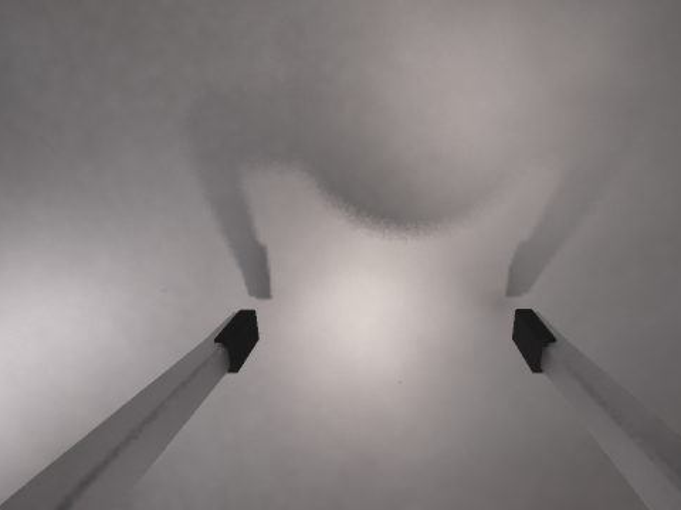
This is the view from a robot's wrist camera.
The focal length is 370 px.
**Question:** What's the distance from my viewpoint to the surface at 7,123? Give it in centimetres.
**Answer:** 15.1cm or so.

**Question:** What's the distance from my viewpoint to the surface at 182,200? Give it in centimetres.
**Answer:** 15.2cm or so.

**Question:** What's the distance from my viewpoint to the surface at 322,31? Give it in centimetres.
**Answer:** 12.7cm or so.

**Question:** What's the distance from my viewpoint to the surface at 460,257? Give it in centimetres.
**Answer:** 14.5cm or so.

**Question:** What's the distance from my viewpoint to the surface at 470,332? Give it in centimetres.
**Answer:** 15.5cm or so.

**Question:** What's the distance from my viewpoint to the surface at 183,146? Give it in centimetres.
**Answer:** 14.5cm or so.

